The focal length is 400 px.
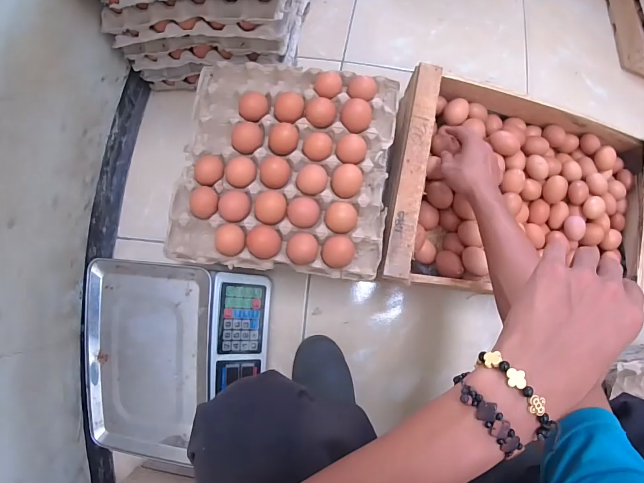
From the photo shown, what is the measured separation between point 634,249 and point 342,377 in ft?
2.054

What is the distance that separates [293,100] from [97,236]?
1.405 feet

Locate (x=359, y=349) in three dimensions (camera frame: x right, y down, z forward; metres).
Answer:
(0.064, 0.191, 0.687)

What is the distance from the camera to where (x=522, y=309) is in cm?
20.4

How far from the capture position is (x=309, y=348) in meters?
0.669

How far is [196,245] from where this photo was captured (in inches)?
22.05

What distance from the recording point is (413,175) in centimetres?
57.5

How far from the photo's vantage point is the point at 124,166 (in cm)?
71.6

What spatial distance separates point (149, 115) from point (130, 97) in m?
0.060

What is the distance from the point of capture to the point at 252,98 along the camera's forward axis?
1.795 ft

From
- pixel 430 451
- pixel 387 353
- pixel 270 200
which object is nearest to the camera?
pixel 430 451

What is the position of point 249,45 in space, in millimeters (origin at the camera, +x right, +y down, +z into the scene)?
(-128, -318, 586)

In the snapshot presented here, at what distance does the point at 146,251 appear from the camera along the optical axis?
2.405 feet

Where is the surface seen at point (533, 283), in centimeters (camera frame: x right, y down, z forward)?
(12.4, 2.3, 21.1)

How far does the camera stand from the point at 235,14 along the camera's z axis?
0.494 m

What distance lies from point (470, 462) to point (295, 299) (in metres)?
0.672

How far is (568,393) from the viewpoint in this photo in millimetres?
175

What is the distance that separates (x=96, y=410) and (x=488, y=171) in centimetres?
74.4

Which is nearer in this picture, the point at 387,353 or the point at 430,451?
the point at 430,451

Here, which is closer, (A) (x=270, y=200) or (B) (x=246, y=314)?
(A) (x=270, y=200)

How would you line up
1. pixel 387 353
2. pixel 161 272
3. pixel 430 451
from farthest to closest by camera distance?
pixel 387 353 → pixel 161 272 → pixel 430 451

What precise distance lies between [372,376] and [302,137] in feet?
1.392
